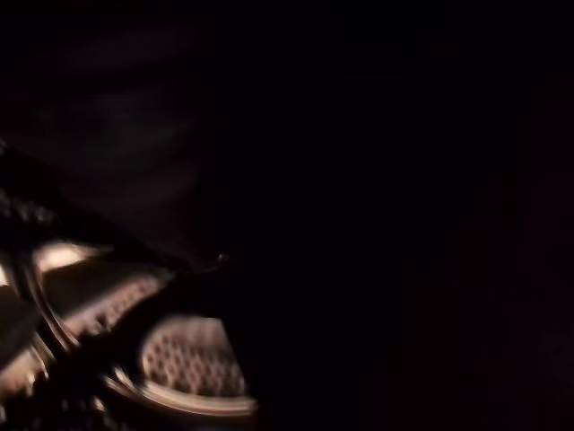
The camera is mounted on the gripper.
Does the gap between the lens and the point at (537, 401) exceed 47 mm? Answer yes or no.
yes
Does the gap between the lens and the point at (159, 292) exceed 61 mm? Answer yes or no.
yes
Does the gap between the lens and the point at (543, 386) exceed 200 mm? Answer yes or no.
no
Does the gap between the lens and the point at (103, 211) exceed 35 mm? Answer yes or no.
yes
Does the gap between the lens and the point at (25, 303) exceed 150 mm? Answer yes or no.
no
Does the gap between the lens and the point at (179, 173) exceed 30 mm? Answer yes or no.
yes
